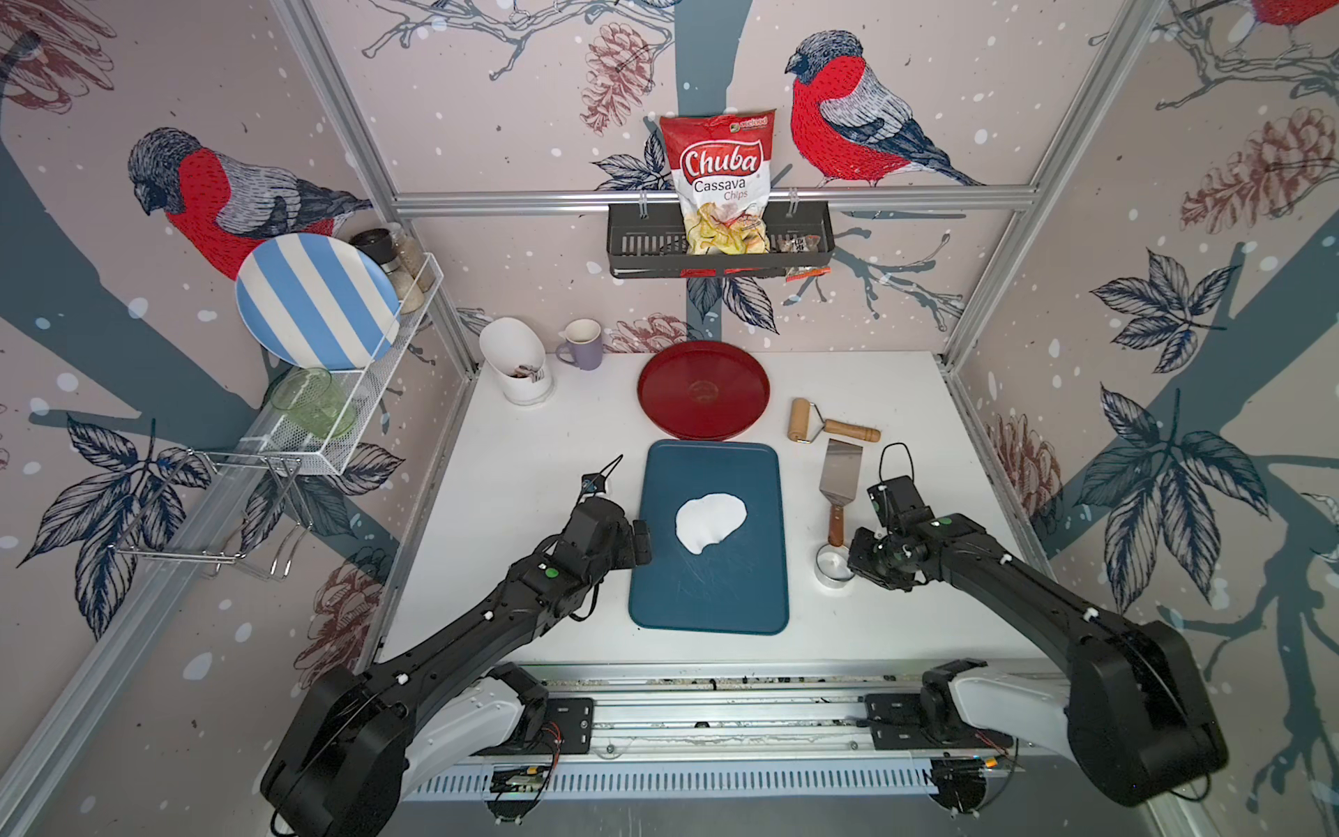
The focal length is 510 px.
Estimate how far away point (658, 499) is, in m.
0.978
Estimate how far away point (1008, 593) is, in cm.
52.3
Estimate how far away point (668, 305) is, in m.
1.182
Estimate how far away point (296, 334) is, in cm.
71.8
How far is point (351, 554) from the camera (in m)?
0.866
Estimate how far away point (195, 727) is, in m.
0.591
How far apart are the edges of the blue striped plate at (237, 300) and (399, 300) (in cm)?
19.9
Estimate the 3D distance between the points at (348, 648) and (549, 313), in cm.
75.0
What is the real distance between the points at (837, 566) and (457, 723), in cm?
63.5
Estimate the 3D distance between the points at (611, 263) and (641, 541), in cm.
48.7
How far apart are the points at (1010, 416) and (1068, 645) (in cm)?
72.7
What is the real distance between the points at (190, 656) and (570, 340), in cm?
78.3
